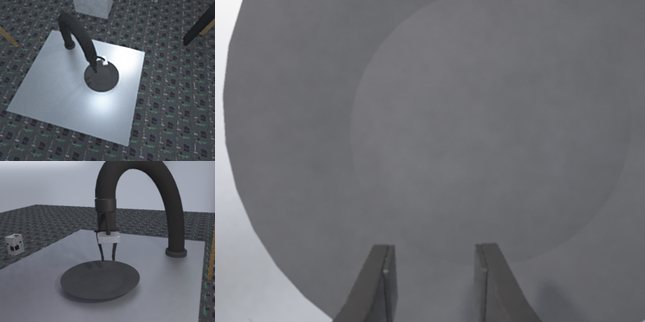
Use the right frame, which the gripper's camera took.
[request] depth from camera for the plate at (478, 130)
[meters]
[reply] 0.144 m
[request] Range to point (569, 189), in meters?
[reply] 0.151 m
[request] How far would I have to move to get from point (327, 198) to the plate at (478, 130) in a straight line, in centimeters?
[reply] 9.1 cm
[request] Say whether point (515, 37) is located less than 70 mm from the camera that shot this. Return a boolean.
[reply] False
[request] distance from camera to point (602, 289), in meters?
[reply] 0.154 m
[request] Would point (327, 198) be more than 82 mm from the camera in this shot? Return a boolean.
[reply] True
